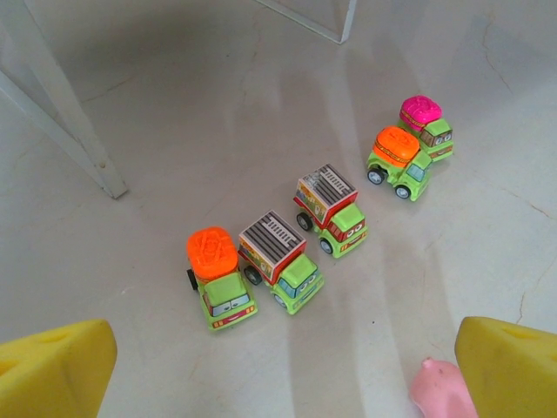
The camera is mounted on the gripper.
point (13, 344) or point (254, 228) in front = point (13, 344)
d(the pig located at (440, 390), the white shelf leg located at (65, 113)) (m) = 0.233
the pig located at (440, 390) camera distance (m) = 0.162
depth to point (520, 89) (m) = 0.344
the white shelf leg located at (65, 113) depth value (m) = 0.176
